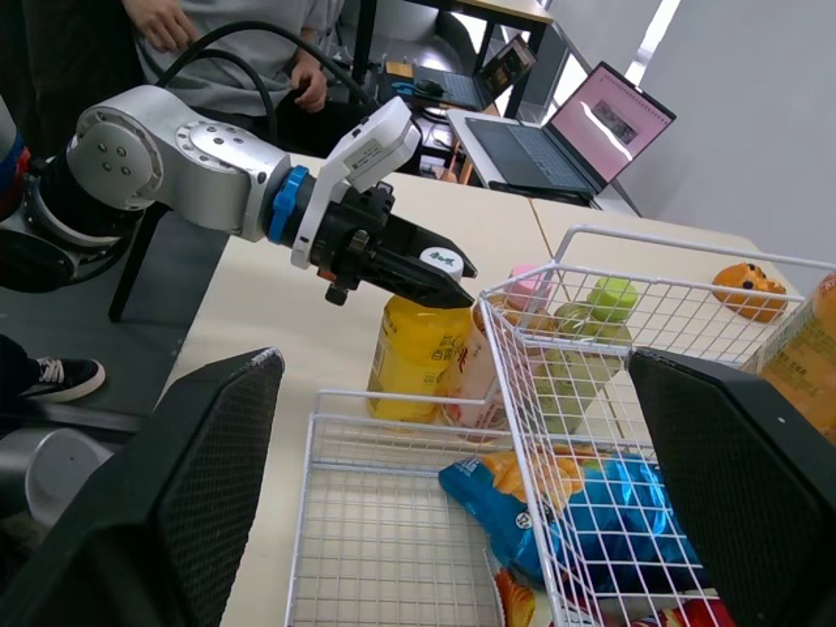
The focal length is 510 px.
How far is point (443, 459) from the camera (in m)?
0.373
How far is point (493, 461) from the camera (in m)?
0.323
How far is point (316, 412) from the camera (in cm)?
37.5
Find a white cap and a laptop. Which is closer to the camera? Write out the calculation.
White cap: at (446, 260), depth ≈ 31.8 cm
Laptop: at (570, 157), depth ≈ 103.4 cm
Comparison: 31.8 < 103.4
Closer to the camera: white cap
